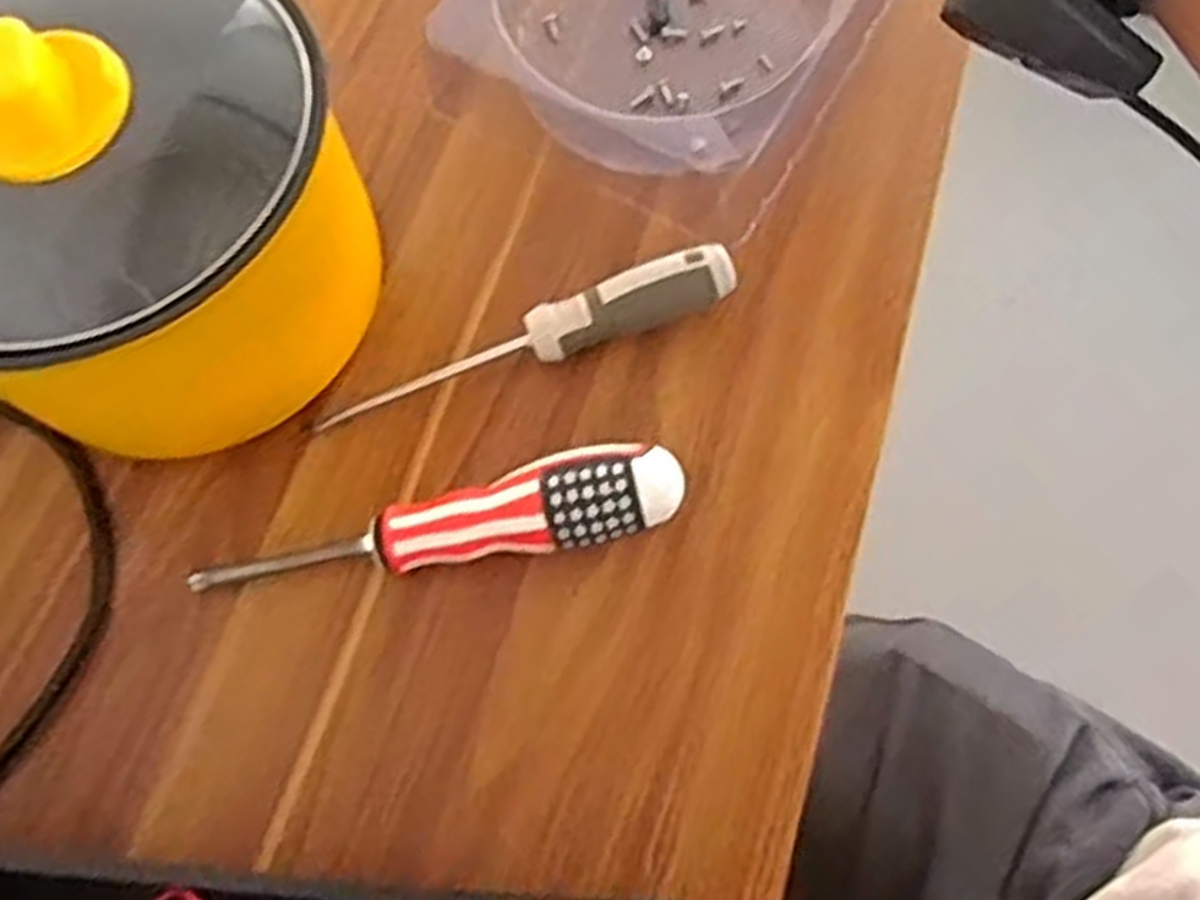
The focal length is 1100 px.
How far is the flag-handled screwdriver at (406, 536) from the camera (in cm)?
41.4
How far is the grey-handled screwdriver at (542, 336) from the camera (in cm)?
45.0
